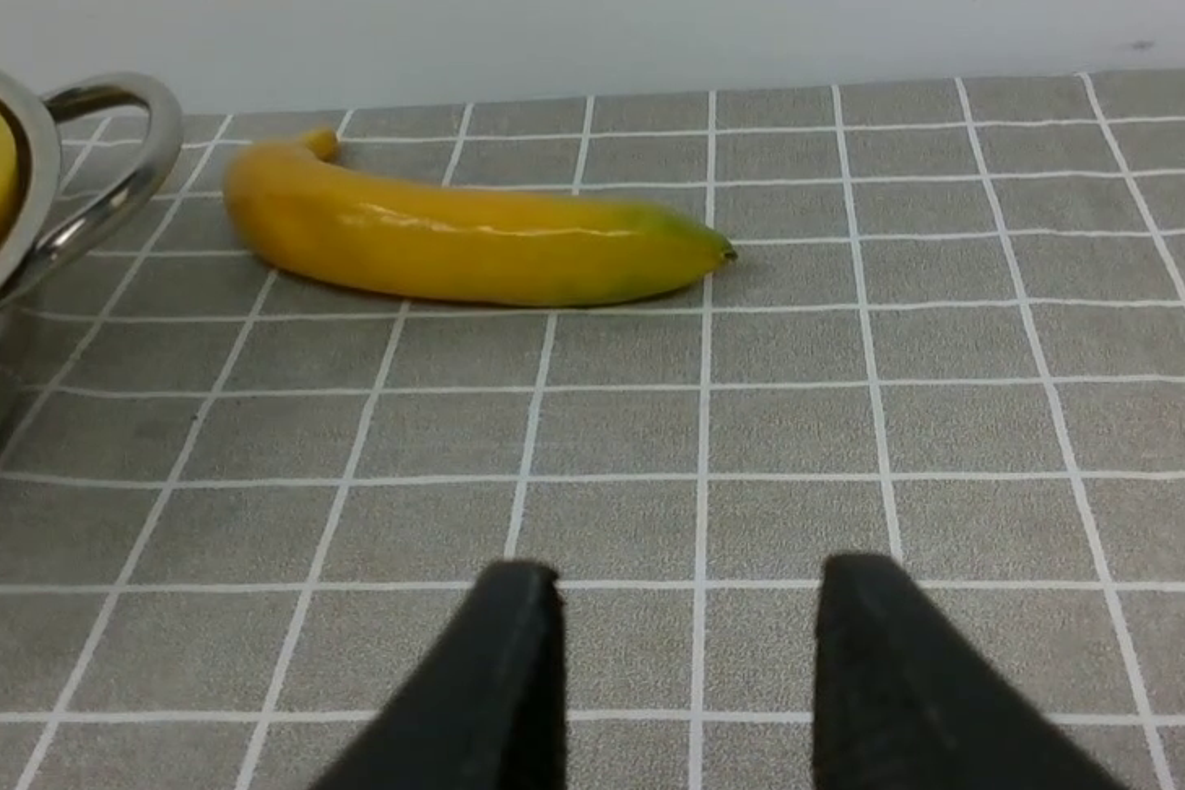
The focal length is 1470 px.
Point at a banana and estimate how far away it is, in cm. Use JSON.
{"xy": [485, 246], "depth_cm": 45.1}
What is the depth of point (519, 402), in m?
0.418
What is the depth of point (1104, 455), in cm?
38.2
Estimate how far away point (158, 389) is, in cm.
43.4
